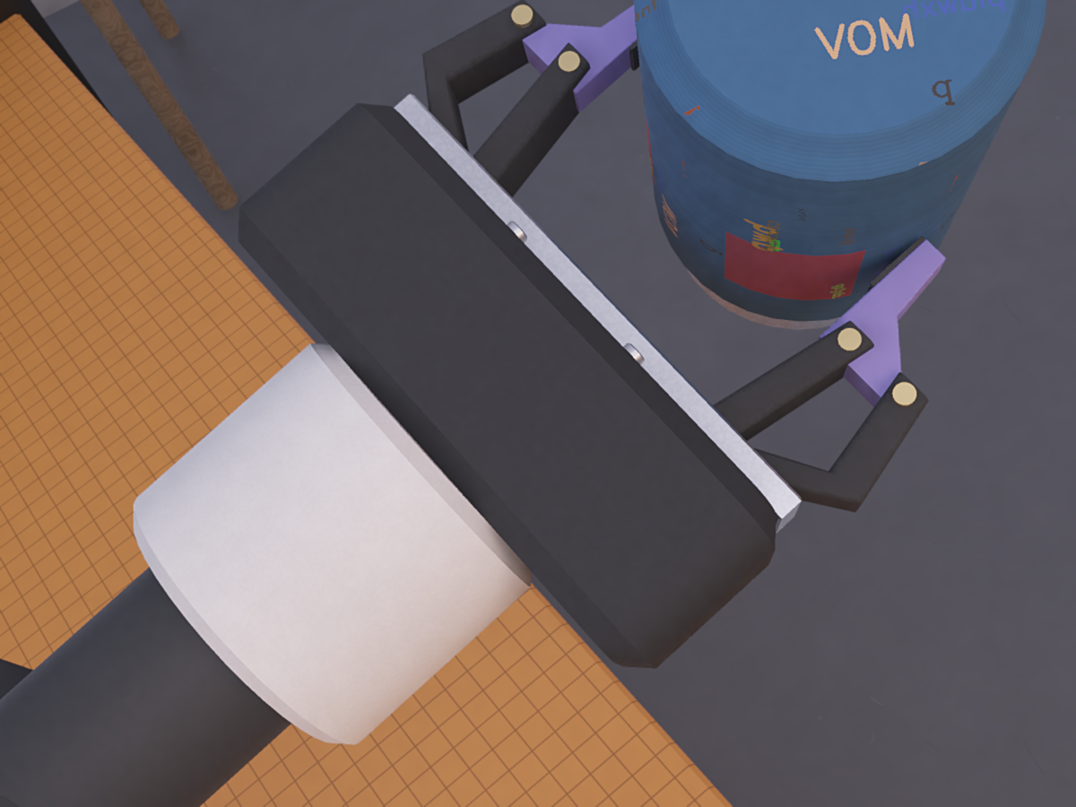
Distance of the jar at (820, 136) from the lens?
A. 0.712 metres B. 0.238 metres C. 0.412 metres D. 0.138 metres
B
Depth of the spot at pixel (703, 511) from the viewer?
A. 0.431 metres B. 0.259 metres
B
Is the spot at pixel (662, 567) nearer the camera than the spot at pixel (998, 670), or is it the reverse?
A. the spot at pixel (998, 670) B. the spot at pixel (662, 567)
B
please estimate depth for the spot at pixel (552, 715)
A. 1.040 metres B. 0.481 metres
B
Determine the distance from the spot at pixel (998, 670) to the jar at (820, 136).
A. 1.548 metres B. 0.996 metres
B
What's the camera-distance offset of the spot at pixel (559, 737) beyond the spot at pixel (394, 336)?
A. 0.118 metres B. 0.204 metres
B
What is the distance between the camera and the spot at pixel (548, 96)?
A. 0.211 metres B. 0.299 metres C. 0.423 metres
B
